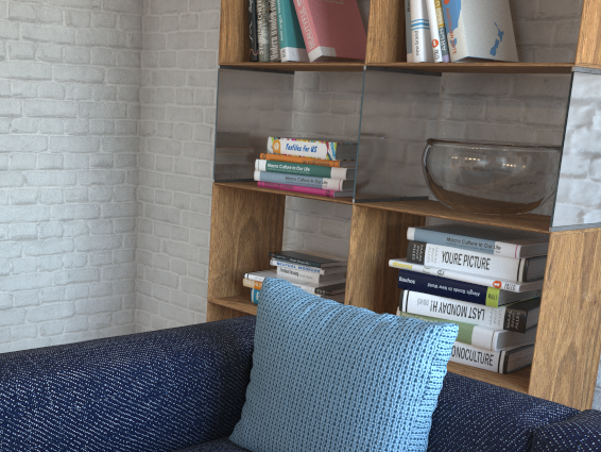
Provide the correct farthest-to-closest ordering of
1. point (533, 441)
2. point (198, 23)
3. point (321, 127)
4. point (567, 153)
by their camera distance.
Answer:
point (198, 23) > point (321, 127) > point (567, 153) > point (533, 441)

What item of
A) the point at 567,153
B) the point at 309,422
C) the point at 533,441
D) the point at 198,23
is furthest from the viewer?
the point at 198,23

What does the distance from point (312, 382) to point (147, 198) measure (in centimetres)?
248

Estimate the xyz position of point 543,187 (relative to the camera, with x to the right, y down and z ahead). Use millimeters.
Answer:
(658, -97, 2640)

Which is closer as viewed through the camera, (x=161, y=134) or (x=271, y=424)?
(x=271, y=424)

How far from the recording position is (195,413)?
2.19 meters

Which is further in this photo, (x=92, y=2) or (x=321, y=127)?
(x=92, y=2)

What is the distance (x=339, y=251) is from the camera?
347 cm

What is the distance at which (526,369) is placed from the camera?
2.68 meters

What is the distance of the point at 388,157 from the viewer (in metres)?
2.95

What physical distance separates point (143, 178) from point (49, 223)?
519 millimetres

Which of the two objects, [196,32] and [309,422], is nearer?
[309,422]

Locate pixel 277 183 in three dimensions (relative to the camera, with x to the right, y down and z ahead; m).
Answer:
(-0.08, -0.14, 3.18)

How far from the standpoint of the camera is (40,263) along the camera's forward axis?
399cm

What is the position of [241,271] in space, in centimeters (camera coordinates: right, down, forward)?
(-22, 17, 346)

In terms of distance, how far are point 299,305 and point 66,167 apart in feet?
7.34

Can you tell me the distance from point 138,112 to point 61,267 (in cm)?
79

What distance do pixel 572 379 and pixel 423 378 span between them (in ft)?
3.07

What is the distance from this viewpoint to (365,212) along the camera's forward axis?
9.52ft

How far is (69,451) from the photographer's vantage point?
6.37ft

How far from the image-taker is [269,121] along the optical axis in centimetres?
347

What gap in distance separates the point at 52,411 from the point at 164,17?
2569 mm

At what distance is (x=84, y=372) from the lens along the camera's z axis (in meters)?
1.99
